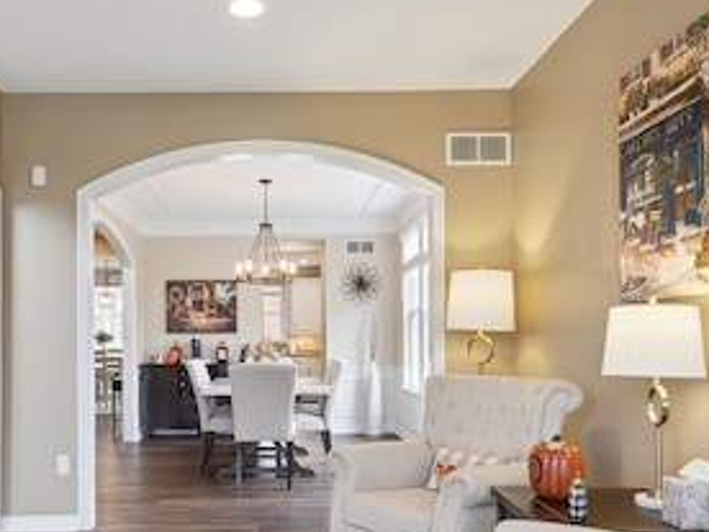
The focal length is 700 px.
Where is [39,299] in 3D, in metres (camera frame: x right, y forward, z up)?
(-2.01, 4.23, -0.22)

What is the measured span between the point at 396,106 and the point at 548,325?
168 centimetres

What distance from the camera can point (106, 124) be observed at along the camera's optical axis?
14.4 feet

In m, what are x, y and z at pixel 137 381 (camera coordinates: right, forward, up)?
(-2.58, 7.91, -1.37)

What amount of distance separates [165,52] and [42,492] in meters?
2.75

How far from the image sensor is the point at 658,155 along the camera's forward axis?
9.24 ft

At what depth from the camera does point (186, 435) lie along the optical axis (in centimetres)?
799

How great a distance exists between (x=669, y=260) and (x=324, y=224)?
20.5 feet

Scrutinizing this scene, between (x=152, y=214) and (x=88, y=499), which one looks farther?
(x=152, y=214)

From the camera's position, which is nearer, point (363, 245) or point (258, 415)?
point (258, 415)

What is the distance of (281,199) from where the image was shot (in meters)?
7.74

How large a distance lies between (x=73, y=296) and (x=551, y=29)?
123 inches

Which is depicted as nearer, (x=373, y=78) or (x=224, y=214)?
(x=373, y=78)

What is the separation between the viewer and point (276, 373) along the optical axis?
17.6 feet

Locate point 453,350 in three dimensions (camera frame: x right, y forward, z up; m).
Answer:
(0.60, 4.51, -0.55)

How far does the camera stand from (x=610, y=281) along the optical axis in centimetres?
330

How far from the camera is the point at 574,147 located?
12.2 ft

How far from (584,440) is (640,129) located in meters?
1.51

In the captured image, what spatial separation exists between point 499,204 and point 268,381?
218 centimetres

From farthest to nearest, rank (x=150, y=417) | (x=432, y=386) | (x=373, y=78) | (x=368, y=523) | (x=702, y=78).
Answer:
(x=150, y=417) > (x=373, y=78) > (x=432, y=386) > (x=368, y=523) > (x=702, y=78)

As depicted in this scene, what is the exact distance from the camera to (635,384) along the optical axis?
309 centimetres

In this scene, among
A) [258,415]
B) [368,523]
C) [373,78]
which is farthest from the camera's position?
[258,415]

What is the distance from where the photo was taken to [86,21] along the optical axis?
3.43m
